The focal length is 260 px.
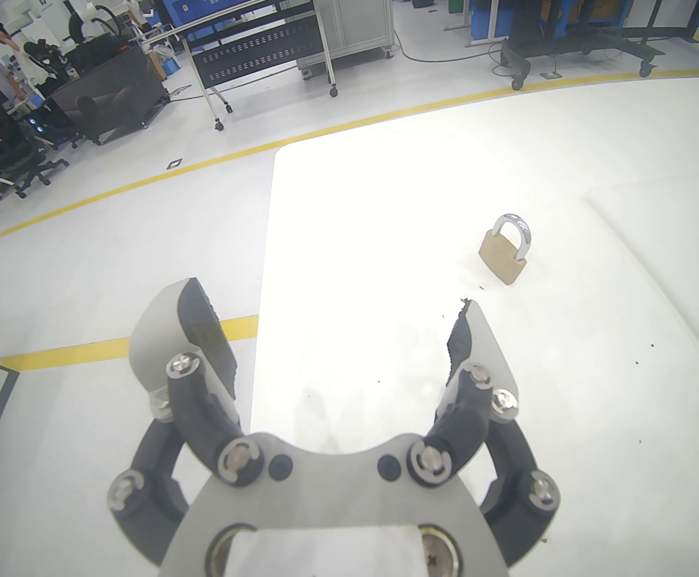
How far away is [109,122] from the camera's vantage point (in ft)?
8.398

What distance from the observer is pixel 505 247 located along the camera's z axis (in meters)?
0.227

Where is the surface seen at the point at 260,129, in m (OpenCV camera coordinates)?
(-0.679, -1.368, 2.209)

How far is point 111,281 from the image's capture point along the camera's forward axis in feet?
4.861

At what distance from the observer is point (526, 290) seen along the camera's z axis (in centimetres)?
23.9

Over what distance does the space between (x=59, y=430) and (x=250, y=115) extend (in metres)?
2.697

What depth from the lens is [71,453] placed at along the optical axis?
0.936 metres

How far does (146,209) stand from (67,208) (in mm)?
1117

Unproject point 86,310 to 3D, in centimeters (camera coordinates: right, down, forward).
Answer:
(-141.5, 12.0, 138.8)

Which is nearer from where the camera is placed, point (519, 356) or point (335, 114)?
point (519, 356)

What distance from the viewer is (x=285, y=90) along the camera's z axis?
262.0cm

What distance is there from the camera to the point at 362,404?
8.60 inches

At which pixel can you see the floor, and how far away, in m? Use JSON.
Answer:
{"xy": [137, 263], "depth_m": 1.525}

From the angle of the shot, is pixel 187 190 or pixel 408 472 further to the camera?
pixel 187 190

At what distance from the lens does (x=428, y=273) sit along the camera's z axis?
0.271 m

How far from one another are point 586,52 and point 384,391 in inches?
121.18

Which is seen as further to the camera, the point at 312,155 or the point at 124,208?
the point at 124,208

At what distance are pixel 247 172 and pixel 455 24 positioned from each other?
128.29 inches
